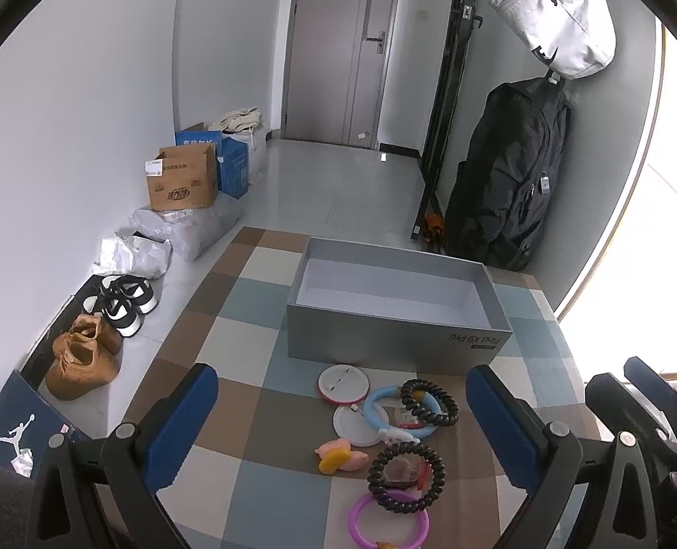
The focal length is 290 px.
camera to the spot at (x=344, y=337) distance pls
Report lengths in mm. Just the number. 221
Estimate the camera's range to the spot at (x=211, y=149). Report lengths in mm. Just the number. 1002
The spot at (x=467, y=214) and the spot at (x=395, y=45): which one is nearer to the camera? spot at (x=467, y=214)
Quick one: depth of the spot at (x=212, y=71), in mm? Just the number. 1199
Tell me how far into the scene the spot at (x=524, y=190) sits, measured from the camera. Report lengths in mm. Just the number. 434
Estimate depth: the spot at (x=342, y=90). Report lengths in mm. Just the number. 2073
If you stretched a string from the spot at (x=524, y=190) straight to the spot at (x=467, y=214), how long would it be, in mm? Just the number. 145
